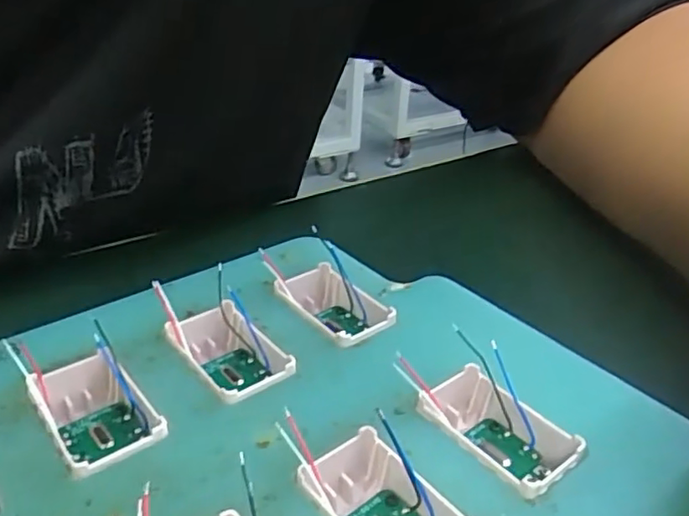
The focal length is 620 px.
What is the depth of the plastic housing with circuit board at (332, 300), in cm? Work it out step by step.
Endpoints: (274, 275), (367, 339)
Real size ≈ 3.1 cm
Apparent size = √((367 − 274)² + (339 − 275)²) = 113 px
Depth = focal length × real size ÷ apparent size = 620 × 3.1 ÷ 113 = 17.0 cm
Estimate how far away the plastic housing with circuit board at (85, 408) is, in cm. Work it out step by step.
Endpoints: (73, 362), (124, 459)
Real size ≈ 2.4 cm
Apparent size = √((124 − 73)² + (459 − 362)²) = 110 px
Depth = focal length × real size ÷ apparent size = 620 × 2.4 ÷ 110 = 13.5 cm
